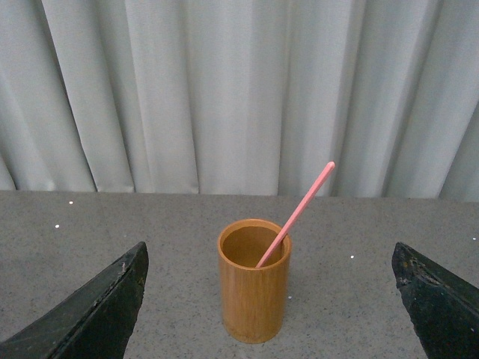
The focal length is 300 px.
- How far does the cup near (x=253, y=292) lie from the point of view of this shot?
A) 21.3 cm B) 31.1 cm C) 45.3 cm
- B
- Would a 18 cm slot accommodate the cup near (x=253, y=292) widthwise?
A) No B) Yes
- B
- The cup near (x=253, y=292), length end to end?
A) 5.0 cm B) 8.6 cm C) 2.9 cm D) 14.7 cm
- D
